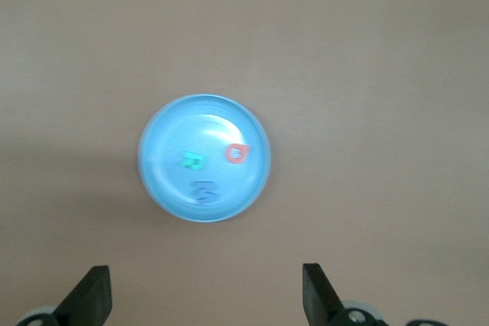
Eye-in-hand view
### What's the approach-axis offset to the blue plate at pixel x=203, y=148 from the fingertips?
Roughly 36.1 cm ahead of the tips.

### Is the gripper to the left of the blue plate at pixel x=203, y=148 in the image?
Nope.

